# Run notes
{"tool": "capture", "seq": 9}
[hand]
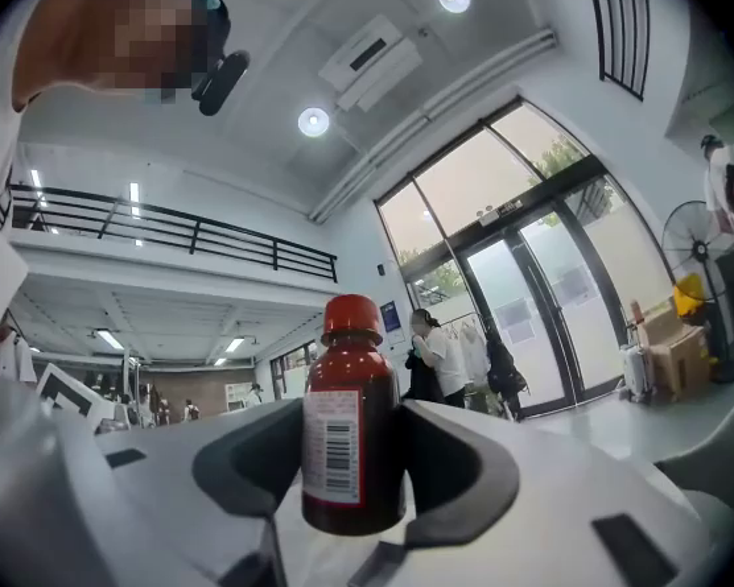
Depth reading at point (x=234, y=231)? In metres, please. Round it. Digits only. 2.7
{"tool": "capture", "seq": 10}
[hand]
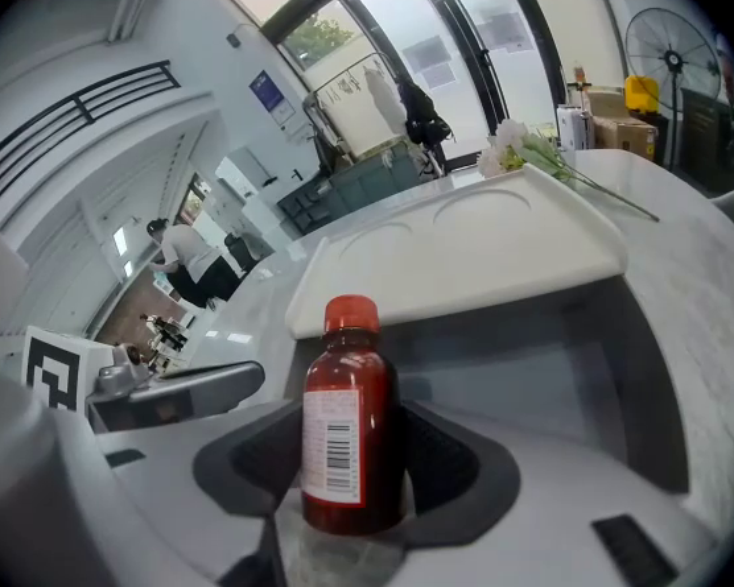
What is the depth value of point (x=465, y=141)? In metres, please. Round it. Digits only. 1.8
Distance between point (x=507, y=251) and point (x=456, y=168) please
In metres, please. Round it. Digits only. 2.7
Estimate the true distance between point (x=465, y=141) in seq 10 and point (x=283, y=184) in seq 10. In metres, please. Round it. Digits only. 2.4
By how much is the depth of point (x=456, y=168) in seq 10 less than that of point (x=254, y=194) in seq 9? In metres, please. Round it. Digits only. 1.3
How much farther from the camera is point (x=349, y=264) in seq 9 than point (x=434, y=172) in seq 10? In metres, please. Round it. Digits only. 2.1
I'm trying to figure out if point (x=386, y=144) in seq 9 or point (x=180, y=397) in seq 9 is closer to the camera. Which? point (x=386, y=144) in seq 9
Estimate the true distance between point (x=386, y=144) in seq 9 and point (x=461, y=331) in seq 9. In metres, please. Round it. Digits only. 3.4
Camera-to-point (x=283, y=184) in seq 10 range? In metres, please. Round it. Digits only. 2.5
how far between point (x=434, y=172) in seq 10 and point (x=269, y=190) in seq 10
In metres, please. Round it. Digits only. 2.0
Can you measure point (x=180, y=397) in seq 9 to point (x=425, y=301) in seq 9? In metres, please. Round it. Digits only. 7.2
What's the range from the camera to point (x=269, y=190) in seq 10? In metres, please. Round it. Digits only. 2.3
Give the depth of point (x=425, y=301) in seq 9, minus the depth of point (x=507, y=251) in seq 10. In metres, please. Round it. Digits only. 3.0
